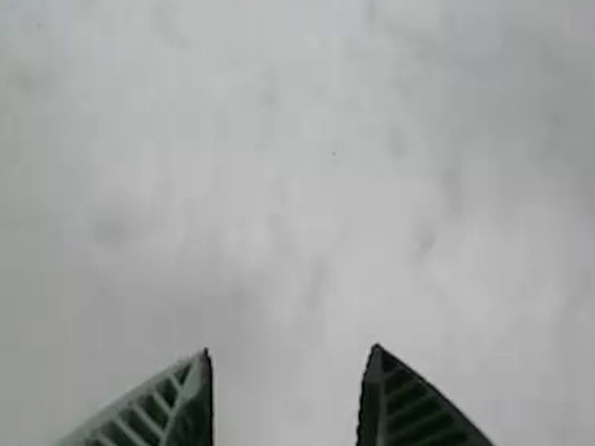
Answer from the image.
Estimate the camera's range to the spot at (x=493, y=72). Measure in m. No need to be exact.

0.16 meters.

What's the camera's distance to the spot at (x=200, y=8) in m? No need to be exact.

0.16 meters.

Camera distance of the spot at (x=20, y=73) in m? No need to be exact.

0.16 meters.

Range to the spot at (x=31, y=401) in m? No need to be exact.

0.16 meters.

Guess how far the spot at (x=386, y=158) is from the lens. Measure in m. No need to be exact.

0.16 meters.

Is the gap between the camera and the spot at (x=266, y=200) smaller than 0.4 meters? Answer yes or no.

Yes.

